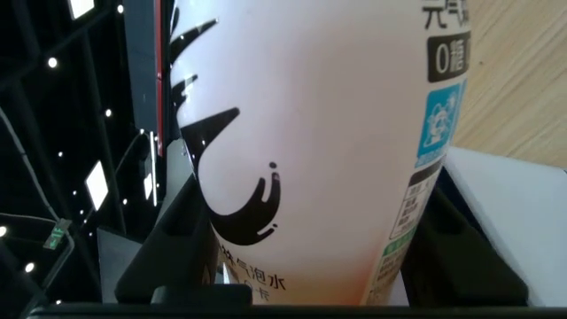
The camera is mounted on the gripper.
What distance is the spot at (520, 71) from the camera at (millimetres)?
177
Let me know the depth of the spot at (541, 58). Answer in millimetres.
164
The spot at (508, 72) and the spot at (552, 63): which of them is farther from the lens?
spot at (508, 72)
Is the spot at (491, 72) at less than 84 millimetres from the camera?
no
What is the true 3D distance from the spot at (478, 73) to the spot at (479, 17) (millimetres)?
48
